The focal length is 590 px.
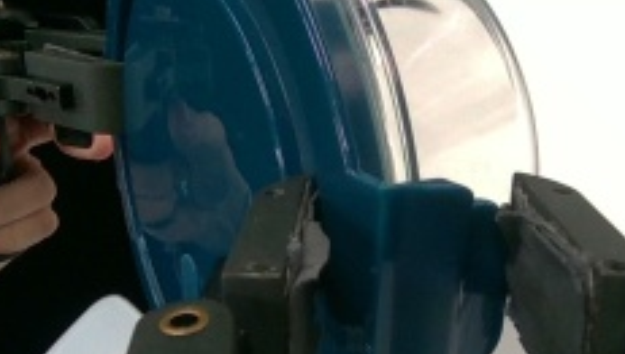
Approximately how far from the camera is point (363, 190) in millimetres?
84

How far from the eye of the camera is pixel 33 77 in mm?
213

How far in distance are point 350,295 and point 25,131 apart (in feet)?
0.760

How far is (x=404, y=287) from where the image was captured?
0.283ft

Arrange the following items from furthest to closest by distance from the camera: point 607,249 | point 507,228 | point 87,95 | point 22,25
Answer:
1. point 22,25
2. point 87,95
3. point 507,228
4. point 607,249

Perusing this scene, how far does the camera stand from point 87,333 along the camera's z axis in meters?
0.617

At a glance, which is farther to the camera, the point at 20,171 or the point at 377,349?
the point at 20,171

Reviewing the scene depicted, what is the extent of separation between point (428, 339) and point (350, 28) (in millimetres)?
52

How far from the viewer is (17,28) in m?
0.259

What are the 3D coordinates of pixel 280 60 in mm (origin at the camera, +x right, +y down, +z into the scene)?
(-5, -20, 103)

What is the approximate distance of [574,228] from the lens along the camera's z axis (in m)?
0.076

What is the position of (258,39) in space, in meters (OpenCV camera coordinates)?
(-0.010, -0.026, 0.111)

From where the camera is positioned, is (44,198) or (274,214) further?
(44,198)

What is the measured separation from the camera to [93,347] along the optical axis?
59.6 centimetres

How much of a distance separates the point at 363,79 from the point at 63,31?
206 mm

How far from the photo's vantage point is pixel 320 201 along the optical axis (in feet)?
0.307
